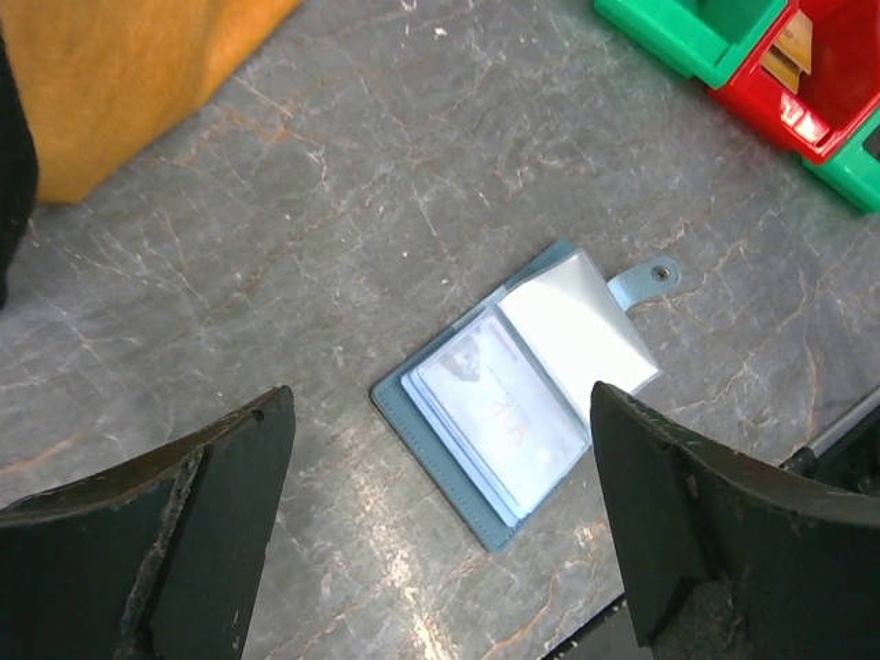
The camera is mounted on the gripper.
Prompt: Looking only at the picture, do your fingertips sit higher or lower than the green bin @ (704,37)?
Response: lower

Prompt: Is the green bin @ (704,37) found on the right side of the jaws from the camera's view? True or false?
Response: true

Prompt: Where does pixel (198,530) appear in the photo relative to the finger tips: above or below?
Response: below

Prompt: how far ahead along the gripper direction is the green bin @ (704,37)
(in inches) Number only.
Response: 13.1

